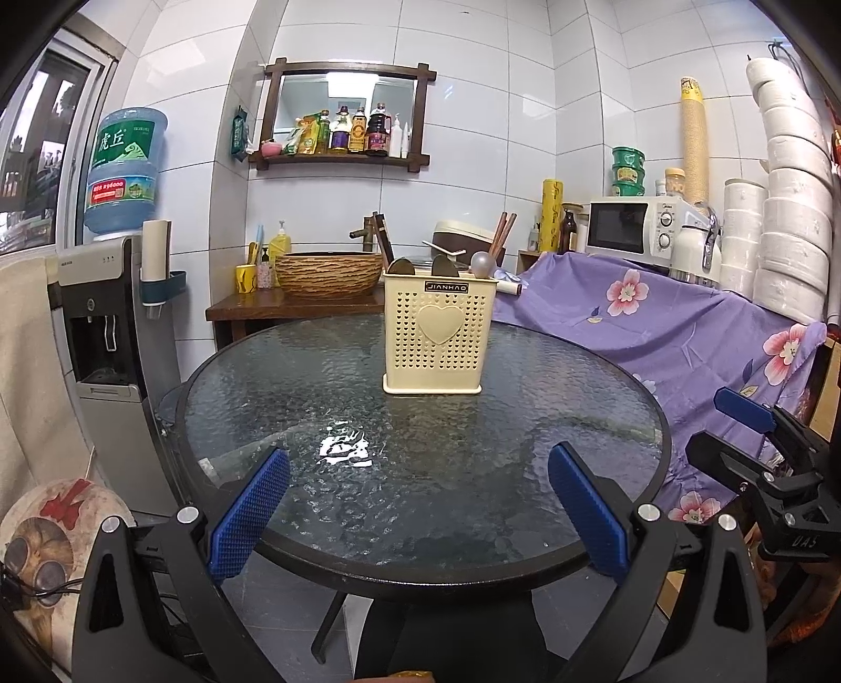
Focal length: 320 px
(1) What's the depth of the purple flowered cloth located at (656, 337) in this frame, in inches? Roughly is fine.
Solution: 27 in.
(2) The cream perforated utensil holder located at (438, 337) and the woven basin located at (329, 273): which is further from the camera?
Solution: The woven basin.
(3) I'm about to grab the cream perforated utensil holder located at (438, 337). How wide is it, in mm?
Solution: 132 mm.
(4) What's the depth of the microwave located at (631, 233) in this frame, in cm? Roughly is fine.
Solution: 91 cm.
